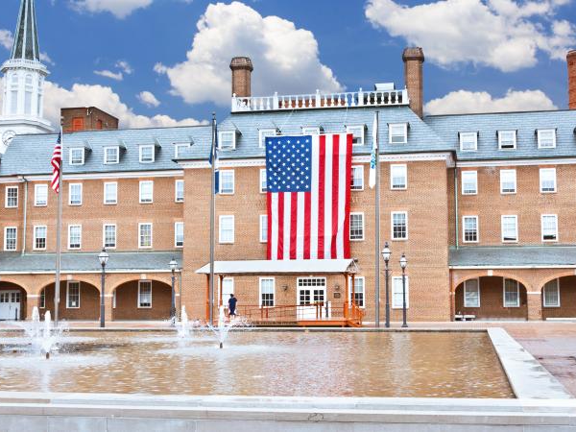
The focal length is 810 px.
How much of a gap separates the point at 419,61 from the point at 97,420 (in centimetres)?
4019

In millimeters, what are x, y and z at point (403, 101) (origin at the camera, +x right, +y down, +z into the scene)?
(6653, -6600, 46409)

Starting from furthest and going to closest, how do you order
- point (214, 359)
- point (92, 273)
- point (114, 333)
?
1. point (92, 273)
2. point (114, 333)
3. point (214, 359)

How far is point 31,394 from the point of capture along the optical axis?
1121 centimetres

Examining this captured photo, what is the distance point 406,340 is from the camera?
26.0 meters

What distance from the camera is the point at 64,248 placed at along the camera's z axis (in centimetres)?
5132

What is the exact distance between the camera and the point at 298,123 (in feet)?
154

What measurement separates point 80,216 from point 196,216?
9527 mm

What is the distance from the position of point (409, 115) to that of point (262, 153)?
852 centimetres

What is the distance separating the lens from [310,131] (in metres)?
45.5

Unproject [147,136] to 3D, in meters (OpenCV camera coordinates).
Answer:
(-9.02, -5.08, 52.51)

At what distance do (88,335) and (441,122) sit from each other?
26.4 m

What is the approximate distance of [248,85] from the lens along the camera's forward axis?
5091 cm

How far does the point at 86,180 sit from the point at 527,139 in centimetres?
2701

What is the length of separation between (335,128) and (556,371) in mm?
30220

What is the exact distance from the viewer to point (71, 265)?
4858cm

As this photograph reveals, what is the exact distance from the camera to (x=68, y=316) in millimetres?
50641

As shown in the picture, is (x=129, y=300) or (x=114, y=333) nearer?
(x=114, y=333)

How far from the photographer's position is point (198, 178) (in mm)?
46047

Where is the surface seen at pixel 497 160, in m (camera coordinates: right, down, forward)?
(11.99, -3.16, 45.89)

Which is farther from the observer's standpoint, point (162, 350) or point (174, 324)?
point (174, 324)

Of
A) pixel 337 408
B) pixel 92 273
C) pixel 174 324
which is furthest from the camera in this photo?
pixel 92 273

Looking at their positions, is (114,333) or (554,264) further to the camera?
(554,264)
